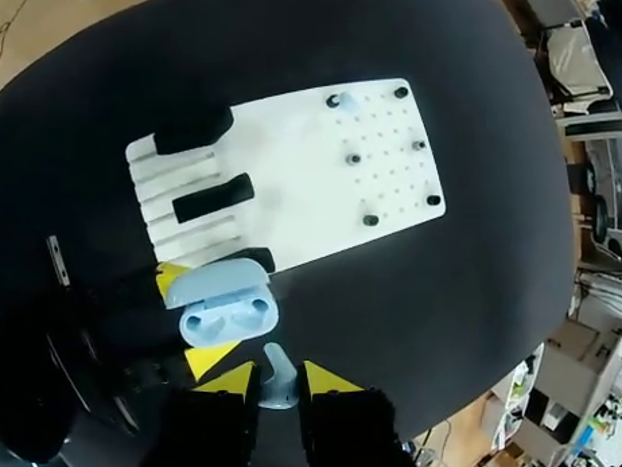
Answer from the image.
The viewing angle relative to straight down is 15°.
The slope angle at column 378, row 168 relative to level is 0°.
